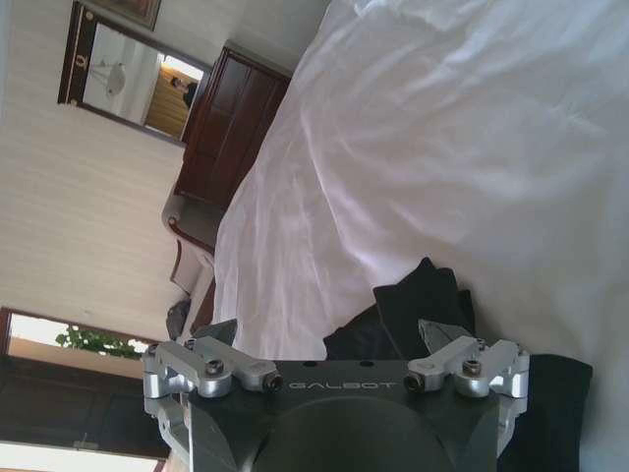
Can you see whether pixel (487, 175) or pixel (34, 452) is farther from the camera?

pixel (34, 452)

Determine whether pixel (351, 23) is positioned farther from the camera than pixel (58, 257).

no

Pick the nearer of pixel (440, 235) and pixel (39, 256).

pixel (440, 235)

